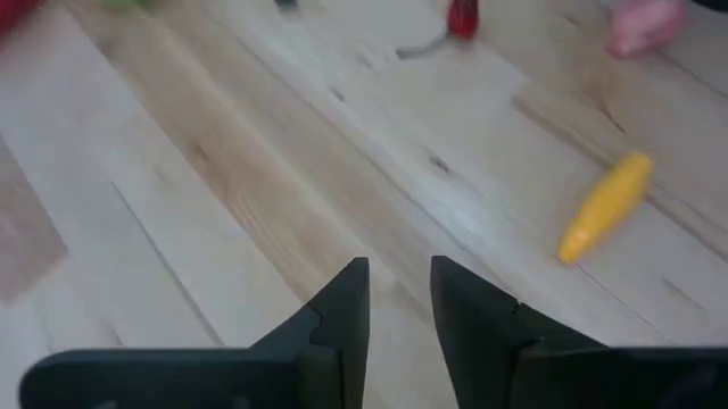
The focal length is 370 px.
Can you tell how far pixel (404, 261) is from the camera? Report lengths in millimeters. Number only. 186
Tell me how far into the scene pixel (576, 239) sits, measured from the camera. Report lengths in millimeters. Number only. 167
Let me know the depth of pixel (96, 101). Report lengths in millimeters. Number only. 251
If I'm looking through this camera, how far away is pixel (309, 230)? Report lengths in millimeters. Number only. 199
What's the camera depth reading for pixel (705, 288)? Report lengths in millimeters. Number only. 162
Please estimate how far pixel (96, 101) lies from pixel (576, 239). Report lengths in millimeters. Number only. 305
